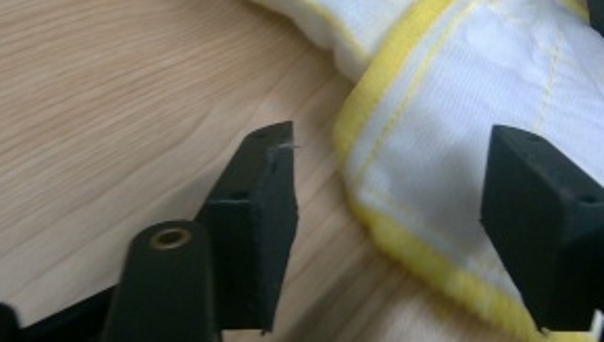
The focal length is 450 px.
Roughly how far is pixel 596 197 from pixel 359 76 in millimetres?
70

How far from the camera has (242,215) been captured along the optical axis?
0.239ft

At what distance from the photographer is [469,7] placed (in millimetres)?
124

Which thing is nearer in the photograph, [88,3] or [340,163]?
[340,163]

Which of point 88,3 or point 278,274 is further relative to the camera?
point 88,3

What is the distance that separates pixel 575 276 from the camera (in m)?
0.069

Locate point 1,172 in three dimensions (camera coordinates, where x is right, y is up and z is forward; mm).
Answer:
(-72, 0, 118)

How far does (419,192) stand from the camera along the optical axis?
0.115m

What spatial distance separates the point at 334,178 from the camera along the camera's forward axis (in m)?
0.128

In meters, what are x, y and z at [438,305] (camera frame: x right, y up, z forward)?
(0.036, -0.035, 0.117)

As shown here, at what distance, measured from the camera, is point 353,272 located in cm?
11.8

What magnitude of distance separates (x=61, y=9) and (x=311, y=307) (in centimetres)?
11.4

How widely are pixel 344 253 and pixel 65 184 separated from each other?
7.2 cm

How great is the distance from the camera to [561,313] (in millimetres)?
72

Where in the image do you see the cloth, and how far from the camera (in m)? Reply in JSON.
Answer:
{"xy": [440, 117], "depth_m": 0.113}

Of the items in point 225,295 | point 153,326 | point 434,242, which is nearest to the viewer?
point 153,326

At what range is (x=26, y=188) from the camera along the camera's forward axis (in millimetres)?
117
